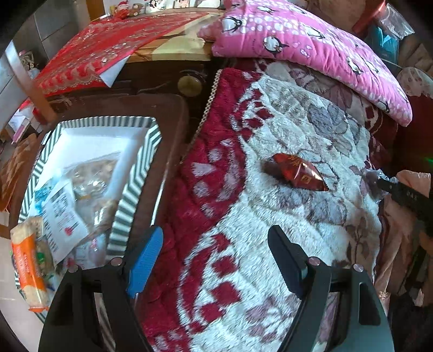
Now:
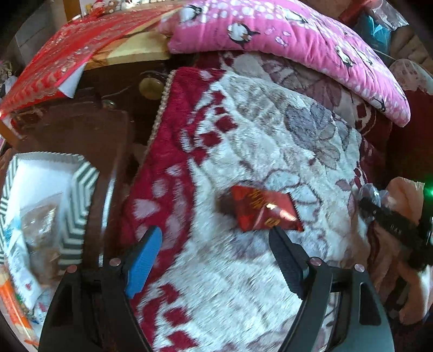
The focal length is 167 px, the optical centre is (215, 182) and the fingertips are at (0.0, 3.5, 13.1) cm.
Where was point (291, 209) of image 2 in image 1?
[318, 174]
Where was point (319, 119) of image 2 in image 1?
[334, 117]
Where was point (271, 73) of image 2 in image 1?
[296, 79]
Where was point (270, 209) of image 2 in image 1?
[305, 166]
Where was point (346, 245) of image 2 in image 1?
[361, 215]
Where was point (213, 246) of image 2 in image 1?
[262, 196]
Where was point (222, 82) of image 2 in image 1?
[260, 83]
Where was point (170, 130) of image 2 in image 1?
[220, 115]
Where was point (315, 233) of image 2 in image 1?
[335, 199]
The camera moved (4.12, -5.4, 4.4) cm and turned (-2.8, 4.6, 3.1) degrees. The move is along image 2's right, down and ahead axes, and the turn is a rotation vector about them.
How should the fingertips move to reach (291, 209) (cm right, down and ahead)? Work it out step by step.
In image 1: (318, 174)
Lens distortion: too large to triangulate
Depth by eye ≈ 14.6 cm
Right of the camera ≈ 7.2 cm
Down from the camera ≈ 2.6 cm
Offset = (right, down, depth) − fingertips = (7.2, 2.6, 14.6) − (0.0, 3.5, 13.1) = (7.2, -0.9, 1.5) cm
Between the fingers? no
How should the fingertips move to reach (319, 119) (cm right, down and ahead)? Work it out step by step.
In image 1: (334, 117)
Lens distortion: too large to triangulate
Depth by eye ≈ 22.6 cm
Right of the camera ≈ 17.4 cm
Down from the camera ≈ -10.6 cm
Offset = (right, down, depth) − fingertips = (17.4, -10.6, 22.6) − (0.0, 3.5, 13.1) = (17.4, -14.1, 9.5) cm
Between the fingers? no
